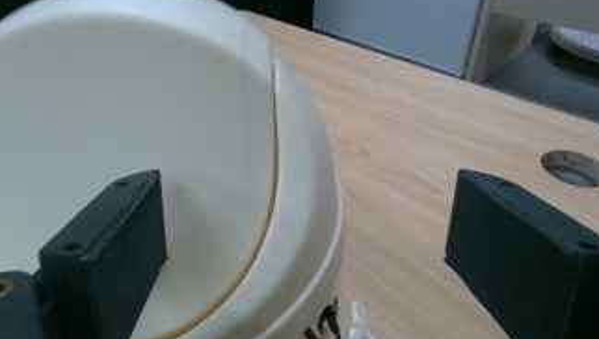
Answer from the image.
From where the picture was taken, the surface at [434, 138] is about 389 mm away.
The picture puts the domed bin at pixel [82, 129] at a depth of 117 mm.
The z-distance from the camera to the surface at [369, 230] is 303 mm.
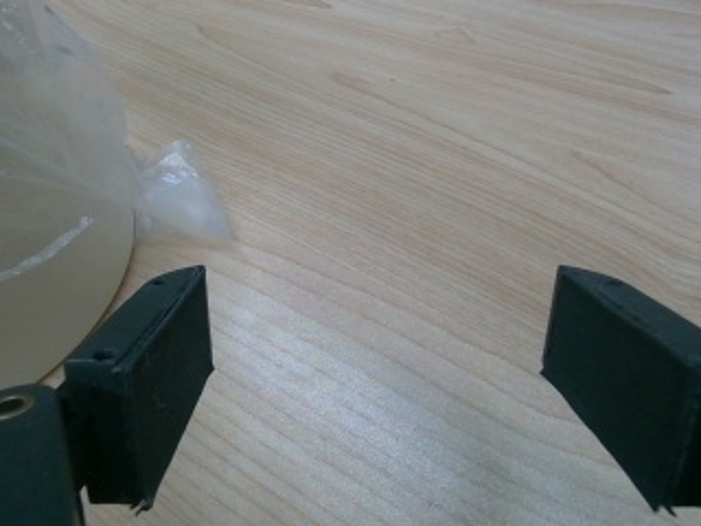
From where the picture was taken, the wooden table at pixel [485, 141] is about 200 mm away.
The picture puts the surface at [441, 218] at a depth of 180 mm.
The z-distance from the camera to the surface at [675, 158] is 190 mm.
